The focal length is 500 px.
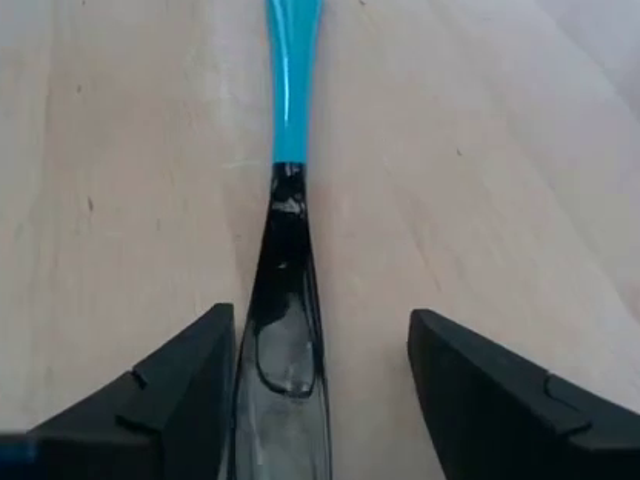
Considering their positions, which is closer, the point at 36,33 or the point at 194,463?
the point at 194,463

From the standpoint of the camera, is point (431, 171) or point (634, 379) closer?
point (634, 379)

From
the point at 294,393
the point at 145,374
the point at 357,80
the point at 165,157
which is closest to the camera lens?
the point at 145,374

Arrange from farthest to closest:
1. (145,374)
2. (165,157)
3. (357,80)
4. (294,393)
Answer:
(357,80)
(165,157)
(294,393)
(145,374)

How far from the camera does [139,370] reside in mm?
72

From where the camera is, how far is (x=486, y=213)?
12.2cm

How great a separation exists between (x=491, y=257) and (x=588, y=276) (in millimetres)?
22

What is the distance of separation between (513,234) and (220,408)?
77mm

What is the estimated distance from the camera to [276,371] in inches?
3.66

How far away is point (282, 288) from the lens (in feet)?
0.331

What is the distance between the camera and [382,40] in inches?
5.96

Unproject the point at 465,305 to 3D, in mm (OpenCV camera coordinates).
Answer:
(31, 14, 108)

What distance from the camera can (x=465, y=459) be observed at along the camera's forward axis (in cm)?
8.4

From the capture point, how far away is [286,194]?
0.365 ft

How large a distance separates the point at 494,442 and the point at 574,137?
0.097 meters

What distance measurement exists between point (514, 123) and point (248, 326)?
93mm

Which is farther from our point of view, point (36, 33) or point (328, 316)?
point (36, 33)

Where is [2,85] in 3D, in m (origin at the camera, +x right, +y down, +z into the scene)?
(-0.079, -0.038, 0.118)

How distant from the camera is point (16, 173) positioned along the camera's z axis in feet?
0.347

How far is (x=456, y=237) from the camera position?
0.117 metres

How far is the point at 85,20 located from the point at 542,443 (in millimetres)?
146

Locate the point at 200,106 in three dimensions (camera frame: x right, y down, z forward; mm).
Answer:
(-31, -34, 126)

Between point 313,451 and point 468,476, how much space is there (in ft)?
0.085
